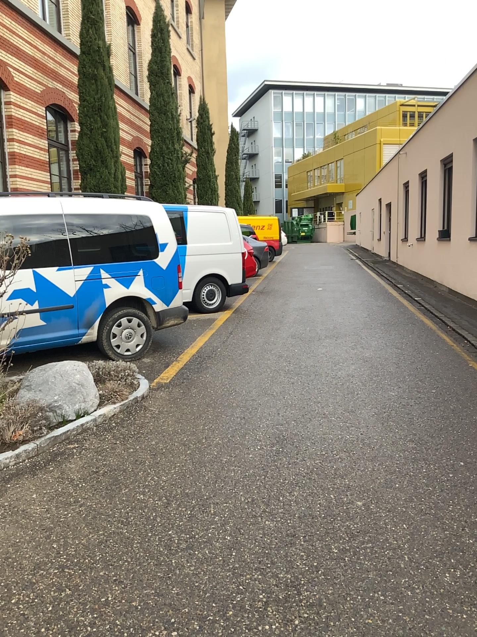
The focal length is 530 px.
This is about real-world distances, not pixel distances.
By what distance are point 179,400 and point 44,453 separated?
1.32 metres

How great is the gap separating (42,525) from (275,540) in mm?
1210

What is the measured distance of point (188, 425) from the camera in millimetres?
4086

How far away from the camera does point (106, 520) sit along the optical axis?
9.13 feet

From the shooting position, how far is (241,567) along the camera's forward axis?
240 cm

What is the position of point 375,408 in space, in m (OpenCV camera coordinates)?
(1.14, 0.80, 4.37)

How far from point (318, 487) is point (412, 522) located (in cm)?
57

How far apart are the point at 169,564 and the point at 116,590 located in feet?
0.86

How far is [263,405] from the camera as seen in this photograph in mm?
4480

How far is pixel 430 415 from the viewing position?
13.9 feet

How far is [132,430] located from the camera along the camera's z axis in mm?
3982

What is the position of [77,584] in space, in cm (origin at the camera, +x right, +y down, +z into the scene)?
(-69, 118, 228)

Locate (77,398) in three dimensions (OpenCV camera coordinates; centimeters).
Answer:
(-124, 67, 410)

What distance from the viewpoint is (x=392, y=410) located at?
432 centimetres

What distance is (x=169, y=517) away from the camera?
2803 mm

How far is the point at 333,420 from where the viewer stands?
4.13m

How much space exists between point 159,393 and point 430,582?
2989 millimetres

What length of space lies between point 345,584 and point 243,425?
1.87m
